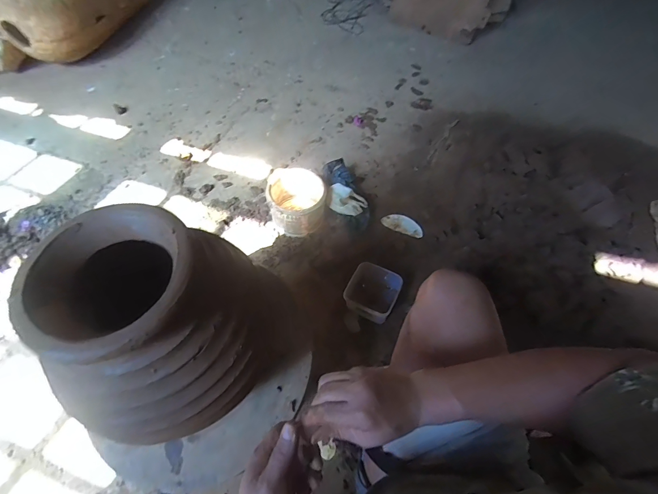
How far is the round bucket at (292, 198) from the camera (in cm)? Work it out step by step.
Edge pixels: (295, 167), (295, 237)
True span ≈ 22.1 cm
Span in pixels = 237 - 167 = 70 px
Focal length ≈ 320 px
Distance from the camera = focal length · true span / span in pixels = 320 · 22.1 / 70 = 101.0 cm
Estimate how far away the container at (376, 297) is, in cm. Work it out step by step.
Edge pixels: (384, 267), (360, 315)
True span ≈ 14.9 cm
Span in pixels = √((384 - 360)² + (315 - 267)²) = 54 px
Distance from the camera = focal length · true span / span in pixels = 320 · 14.9 / 54 = 88.3 cm
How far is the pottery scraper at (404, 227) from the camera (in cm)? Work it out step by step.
Edge pixels: (381, 218), (423, 233)
True span ≈ 15.0 cm
Span in pixels = √((423 - 381)² + (233 - 218)²) = 45 px
Distance from the camera = focal length · true span / span in pixels = 320 · 15.0 / 45 = 106.7 cm
